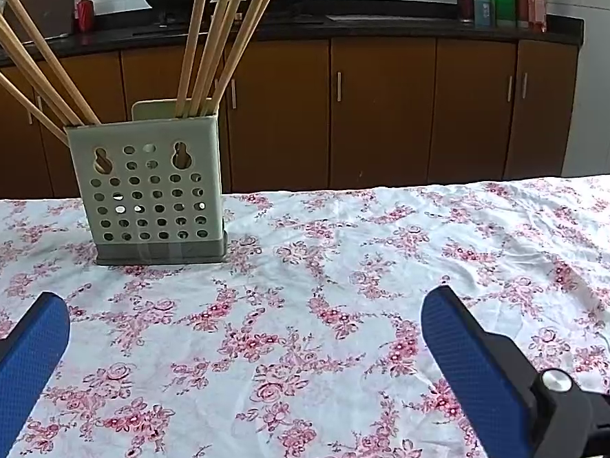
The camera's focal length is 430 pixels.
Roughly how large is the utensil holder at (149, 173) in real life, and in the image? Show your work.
Real size ~ 15.1 cm
Edge pixels: (140, 102), (153, 264)
Size in pixels = sqrt((153 - 140)**2 + (264 - 102)**2) = 163 px
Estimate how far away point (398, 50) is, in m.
1.400
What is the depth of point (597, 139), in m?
1.294
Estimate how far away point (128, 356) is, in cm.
27.4
